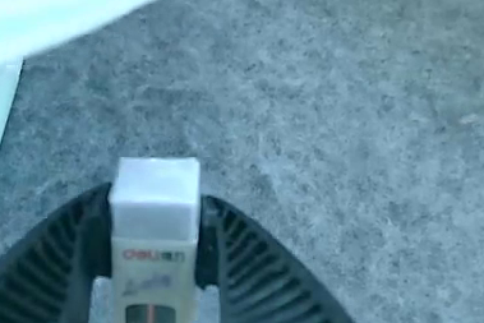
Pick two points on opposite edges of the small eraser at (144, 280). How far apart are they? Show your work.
Real size ≈ 1.7 cm
Endpoints: (111, 280), (194, 280)
Size in pixels = 194 − 111 = 83 px
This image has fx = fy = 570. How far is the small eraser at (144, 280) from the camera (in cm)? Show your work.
Depth = focal length × real size ÷ size in pixels = 570 × 1.7 ÷ 83 = 11.7 cm
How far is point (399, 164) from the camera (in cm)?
22.6
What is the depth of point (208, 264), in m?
0.117
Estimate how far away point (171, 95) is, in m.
0.230
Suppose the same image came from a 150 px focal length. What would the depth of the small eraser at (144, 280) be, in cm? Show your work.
Depth = focal length × real size ÷ size in pixels = 150 × 1.7 ÷ 83 = 3.1 cm
